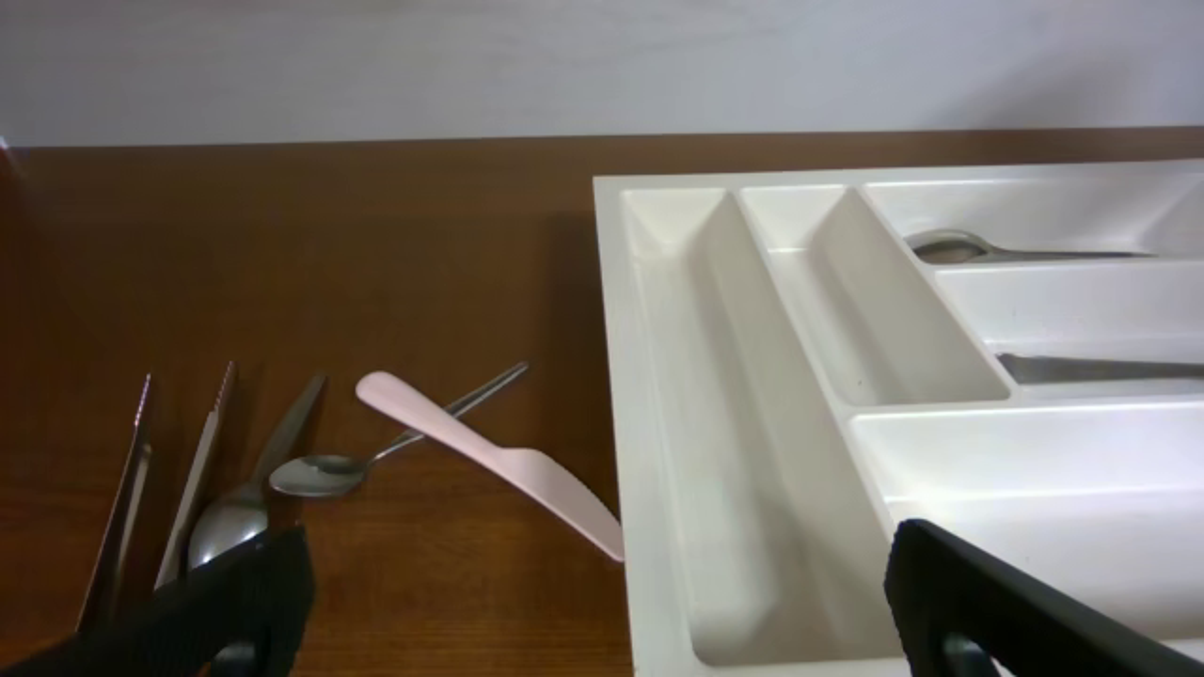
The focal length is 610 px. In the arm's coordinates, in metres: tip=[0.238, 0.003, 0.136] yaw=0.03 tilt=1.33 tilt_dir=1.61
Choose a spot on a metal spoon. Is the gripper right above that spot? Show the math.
Metal spoon: at (315, 476)
Going straight down, the gripper lands: below the image
Gap right in the image ≈ -0.132 m
Gap up in the image ≈ 0.120 m
Image right, in the arm's axes = (cos(yaw), sin(yaw)) = (cos(0.03), sin(0.03)) = (1.000, 0.030)
Image up, in the arm's axes = (-sin(yaw), cos(yaw)) = (-0.030, 1.000)
Move = gap right × image right + gap up × image up = -0.132 × (1.000, 0.030) + 0.120 × (-0.030, 1.000) = (-0.136, 0.116) m
Goal = tip + move = (0.238, 0.003) + (-0.136, 0.116) = (0.102, 0.119) m
Length of the move = √((-0.136)² + 0.116²) = 0.179 m
Lined up (within 0.02 m)? 0.179 ≥ 0.02, so no
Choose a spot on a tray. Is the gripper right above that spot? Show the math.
Tray: at (824, 416)
Going straight down, the gripper lands: below the image
Gap right in the image ≈ 0.095 m
Gap up in the image ≈ 0.127 m
Image right, in the arm's axes = (cos(yaw), sin(yaw)) = (cos(0.03), sin(0.03)) = (1.000, 0.030)
Image up, in the arm's axes = (-sin(yaw), cos(yaw)) = (-0.030, 1.000)
Move = gap right × image right + gap up × image up = 0.095 × (1.000, 0.030) + 0.127 × (-0.030, 1.000) = (0.091, 0.130) m
Goal = tip + move = (0.238, 0.003) + (0.091, 0.130) = (0.329, 0.133) m
Length of the move = √(0.091² + 0.130²) = 0.159 m
Lined up (within 0.02 m)? 0.159 ≥ 0.02, so no
